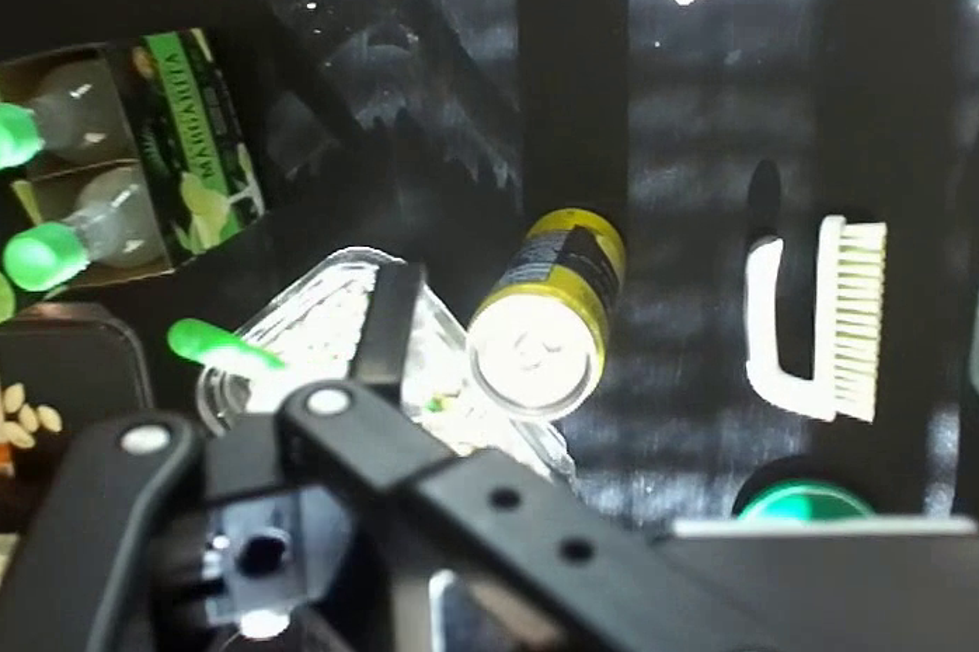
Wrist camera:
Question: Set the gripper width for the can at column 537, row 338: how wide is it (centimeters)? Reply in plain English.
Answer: A grasp on the can at column 537, row 338 requires a jaw opening of about 5.2 centimeters.

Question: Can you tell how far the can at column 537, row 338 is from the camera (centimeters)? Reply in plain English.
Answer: The camera is separated from the can at column 537, row 338 by 41.9 centimeters.

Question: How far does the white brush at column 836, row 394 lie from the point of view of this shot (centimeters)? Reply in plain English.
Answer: The white brush at column 836, row 394 is at a depth of 51.7 centimeters.

